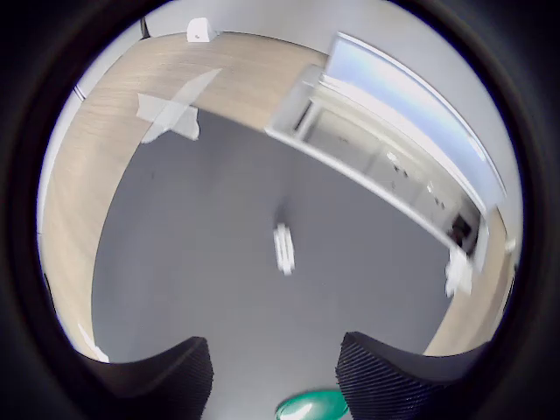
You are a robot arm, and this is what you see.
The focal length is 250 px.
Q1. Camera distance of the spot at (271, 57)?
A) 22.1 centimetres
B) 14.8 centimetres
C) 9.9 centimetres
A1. A

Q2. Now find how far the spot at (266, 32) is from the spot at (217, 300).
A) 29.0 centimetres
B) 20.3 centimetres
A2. A

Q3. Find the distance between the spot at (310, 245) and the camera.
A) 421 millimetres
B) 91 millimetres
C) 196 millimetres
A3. C

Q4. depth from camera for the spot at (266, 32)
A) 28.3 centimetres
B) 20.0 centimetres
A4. B

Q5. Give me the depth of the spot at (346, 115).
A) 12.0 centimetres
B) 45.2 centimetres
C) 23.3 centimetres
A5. C

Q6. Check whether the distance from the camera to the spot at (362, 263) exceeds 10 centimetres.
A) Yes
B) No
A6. A

